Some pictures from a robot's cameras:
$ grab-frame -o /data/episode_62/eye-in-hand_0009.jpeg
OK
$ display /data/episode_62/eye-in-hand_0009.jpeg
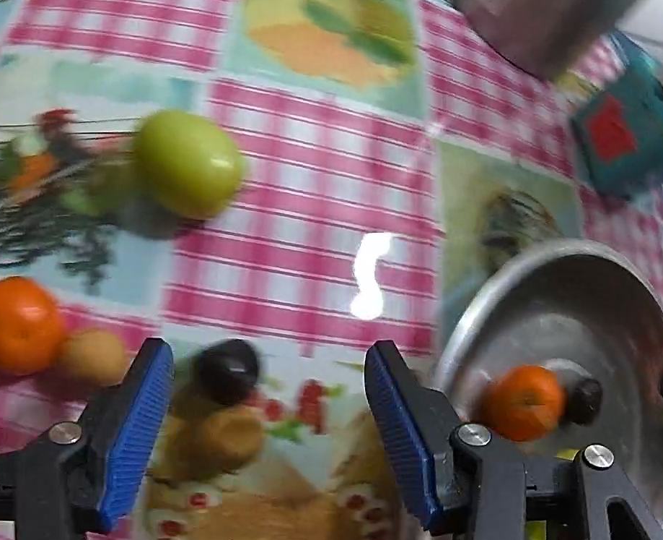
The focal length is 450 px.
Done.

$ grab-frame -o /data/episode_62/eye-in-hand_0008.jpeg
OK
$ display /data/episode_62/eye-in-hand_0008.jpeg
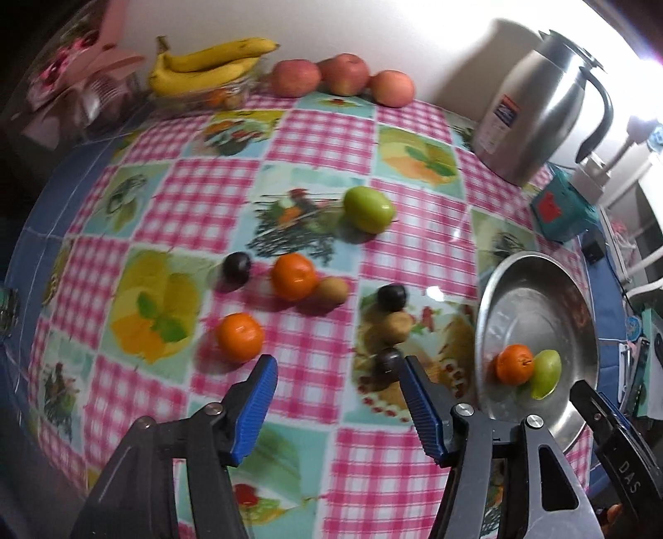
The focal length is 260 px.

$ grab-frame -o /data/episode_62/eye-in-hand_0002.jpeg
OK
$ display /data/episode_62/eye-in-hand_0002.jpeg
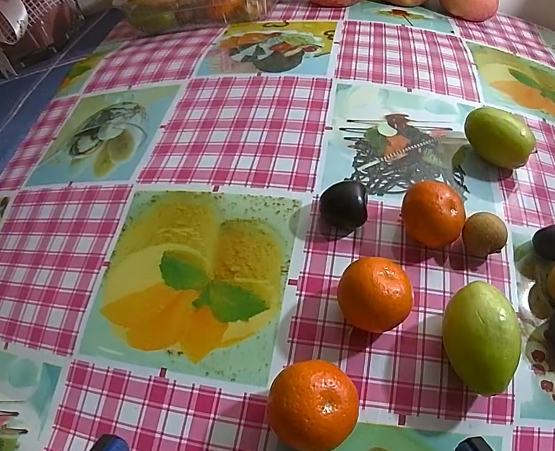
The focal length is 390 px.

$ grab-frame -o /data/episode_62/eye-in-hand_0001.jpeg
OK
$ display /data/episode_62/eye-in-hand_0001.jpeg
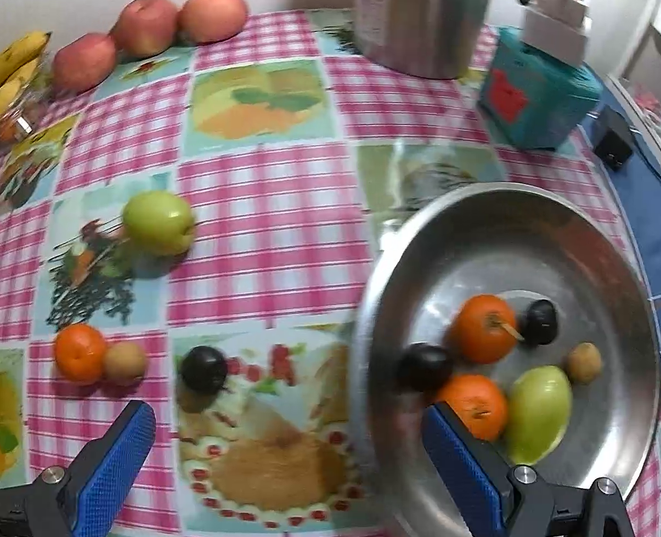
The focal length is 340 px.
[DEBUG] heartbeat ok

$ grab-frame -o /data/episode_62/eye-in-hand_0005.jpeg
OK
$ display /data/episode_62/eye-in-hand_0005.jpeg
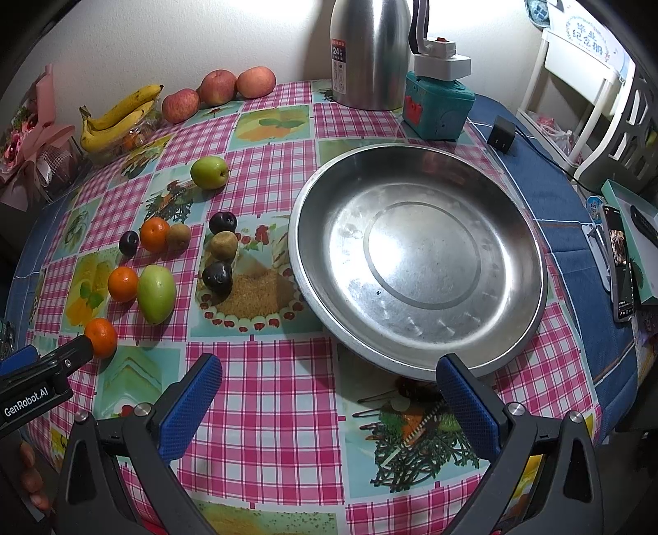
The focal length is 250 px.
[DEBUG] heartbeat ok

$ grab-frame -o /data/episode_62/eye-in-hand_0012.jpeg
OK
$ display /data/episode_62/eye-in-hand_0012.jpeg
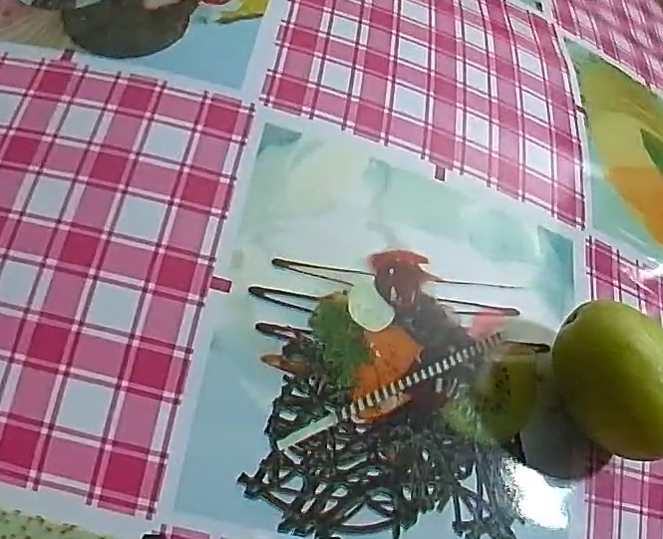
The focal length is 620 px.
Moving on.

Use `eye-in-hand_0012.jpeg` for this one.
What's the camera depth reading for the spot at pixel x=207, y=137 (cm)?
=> Approximately 17.1 cm.
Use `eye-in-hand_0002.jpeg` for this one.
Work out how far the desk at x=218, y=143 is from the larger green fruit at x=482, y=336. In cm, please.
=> Approximately 20.8 cm.
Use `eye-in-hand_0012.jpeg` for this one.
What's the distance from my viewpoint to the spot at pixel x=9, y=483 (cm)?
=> Approximately 11.6 cm.
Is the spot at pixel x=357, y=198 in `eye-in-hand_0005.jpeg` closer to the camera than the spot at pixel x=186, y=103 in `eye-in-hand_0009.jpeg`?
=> No.
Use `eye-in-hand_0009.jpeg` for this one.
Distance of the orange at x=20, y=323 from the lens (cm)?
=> Approximately 12.1 cm.
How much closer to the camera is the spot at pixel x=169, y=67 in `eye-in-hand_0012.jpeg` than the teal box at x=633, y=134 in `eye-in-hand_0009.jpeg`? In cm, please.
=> 5.5 cm.
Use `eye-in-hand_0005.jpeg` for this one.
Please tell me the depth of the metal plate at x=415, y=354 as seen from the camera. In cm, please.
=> Approximately 16.4 cm.
